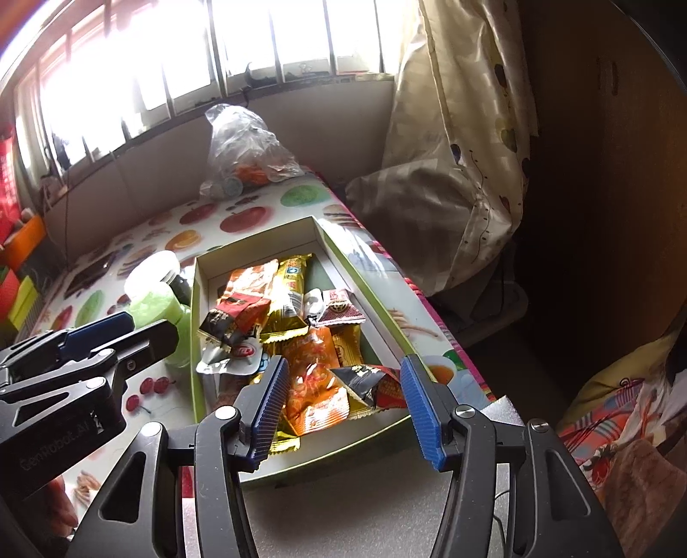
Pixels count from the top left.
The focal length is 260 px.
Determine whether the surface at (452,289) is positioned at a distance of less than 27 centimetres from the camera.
No
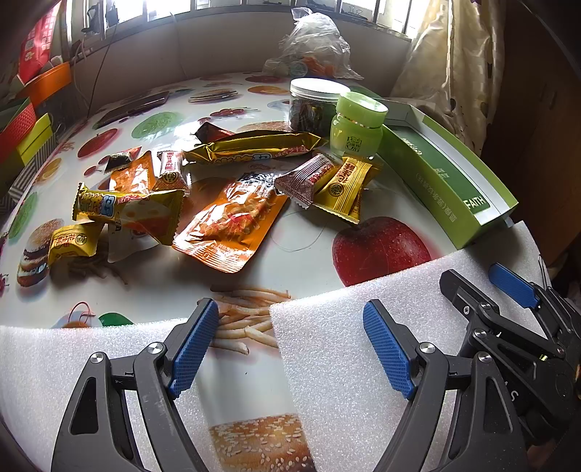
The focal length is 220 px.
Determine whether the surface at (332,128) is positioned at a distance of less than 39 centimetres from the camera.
Yes
